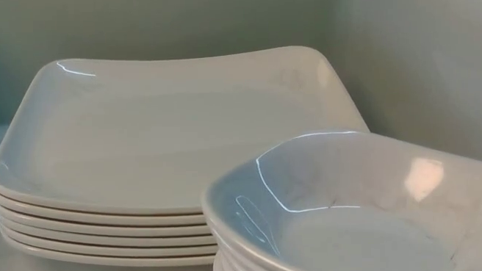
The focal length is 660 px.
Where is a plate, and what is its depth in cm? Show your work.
Position in the image: (130, 129)
Edge pixels: (1, 144), (364, 123)
Apparent span = sqrt((364 - 1)^2 + (144 - 123)^2) = 364 px
Real span: about 23.6 cm
Distance = focal length * real span / apparent span = 660 * 23.6 / 364 = 42.8 cm
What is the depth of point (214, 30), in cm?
57.4
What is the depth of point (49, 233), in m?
0.364
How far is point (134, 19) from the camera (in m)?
0.566
